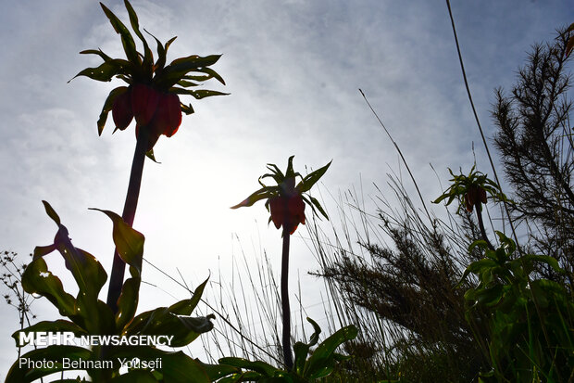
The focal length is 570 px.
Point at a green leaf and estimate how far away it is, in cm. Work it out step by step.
Pixel: (170, 325)
Endpoints: (130, 324), (212, 327)
Apparent size = √((212 − 130)² + (327 − 324)²) = 82 px
True size ≈ 9.9 cm
Distance = focal length × true size / apparent size = 570 × 9.9 / 82 = 68.8 cm
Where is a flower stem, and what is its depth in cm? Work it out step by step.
Pixel: (128, 215)
Endpoints: (111, 308), (144, 128)
Apparent size = √((144 − 111)² + (308 − 128)²) = 183 px
True size ≈ 23.0 cm
Distance = focal length × true size / apparent size = 570 × 23.0 / 183 = 71.6 cm
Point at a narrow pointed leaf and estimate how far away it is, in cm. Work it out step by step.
Pixel: (126, 240)
Endpoints: (108, 210), (141, 271)
Apparent size = √((141 − 108)² + (271 − 210)²) = 69 px
True size ≈ 8.2 cm
Distance = focal length × true size / apparent size = 570 × 8.2 / 69 = 67.7 cm
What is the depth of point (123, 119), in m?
0.881
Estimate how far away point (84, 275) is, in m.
0.677
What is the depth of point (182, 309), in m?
0.732
